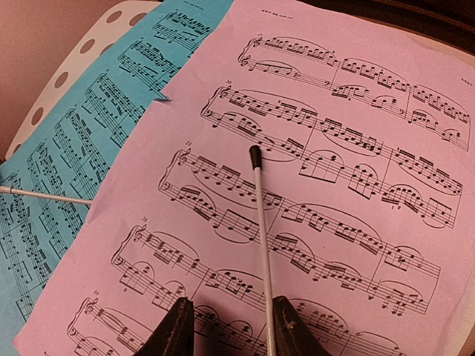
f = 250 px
Input: If the photo were rotated 360 degrees, which side would the pink page near (355, 111) end up on, left or right?
[a] right
[b] left
Output: [a] right
Input: Which side, right or left, should the arm veer to deliberately nudge the pink page near (355, 111)?
[a] right
[b] left
Output: [a] right
Input: Which half of the photo, right or left, would you crop off to keep the blue page near (67, 159)?
[a] right
[b] left
Output: [a] right
